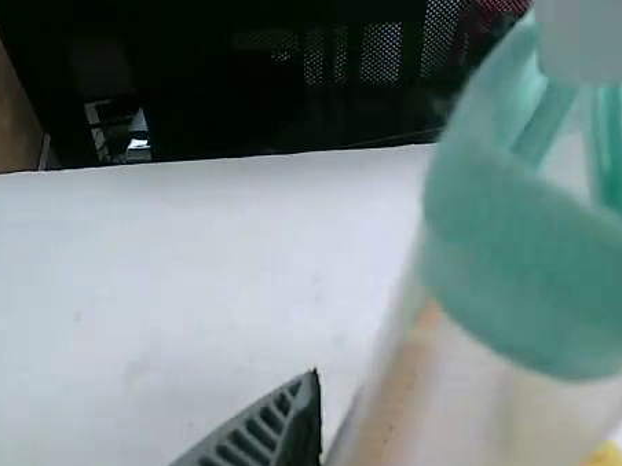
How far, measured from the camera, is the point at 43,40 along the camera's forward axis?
1497 mm

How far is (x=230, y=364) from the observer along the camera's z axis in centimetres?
31.7

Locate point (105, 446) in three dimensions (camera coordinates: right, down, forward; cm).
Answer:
(-9.1, 9.5, 28.0)

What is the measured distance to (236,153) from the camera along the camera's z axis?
0.654 meters

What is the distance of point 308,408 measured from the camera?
119 mm

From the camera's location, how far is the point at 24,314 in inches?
13.77

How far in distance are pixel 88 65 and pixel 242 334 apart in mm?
1462

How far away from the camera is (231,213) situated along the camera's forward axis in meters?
0.425

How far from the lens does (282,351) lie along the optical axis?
324 millimetres

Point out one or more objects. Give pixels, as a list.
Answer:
- pouch (468,386)

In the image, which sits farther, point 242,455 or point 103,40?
point 103,40

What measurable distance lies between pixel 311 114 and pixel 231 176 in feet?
0.640

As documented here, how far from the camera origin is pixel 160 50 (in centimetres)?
58.2

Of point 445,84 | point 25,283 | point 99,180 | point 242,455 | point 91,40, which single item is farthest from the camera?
point 91,40

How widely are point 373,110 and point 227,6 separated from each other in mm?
183

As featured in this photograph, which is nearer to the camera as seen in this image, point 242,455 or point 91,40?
point 242,455

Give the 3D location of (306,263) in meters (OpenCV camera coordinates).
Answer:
(-0.003, 0.019, 0.382)

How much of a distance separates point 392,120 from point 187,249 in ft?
1.091
